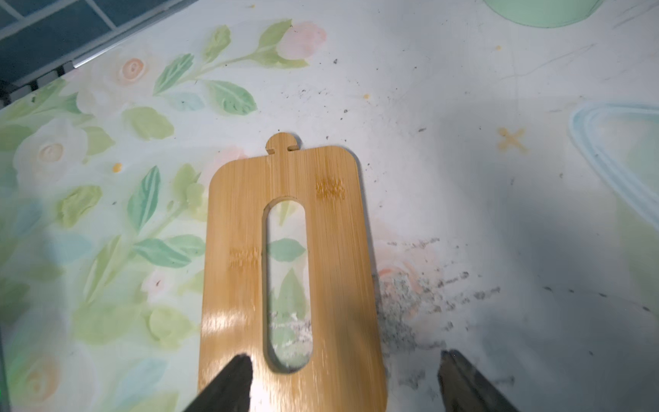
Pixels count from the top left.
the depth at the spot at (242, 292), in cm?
about 17.2 cm
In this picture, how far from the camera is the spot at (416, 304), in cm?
about 16.0 cm
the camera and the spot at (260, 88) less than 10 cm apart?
no
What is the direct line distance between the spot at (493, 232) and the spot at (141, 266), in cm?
about 25.0 cm
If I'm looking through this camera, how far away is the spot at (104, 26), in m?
about 0.305 m
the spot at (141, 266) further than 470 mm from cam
no
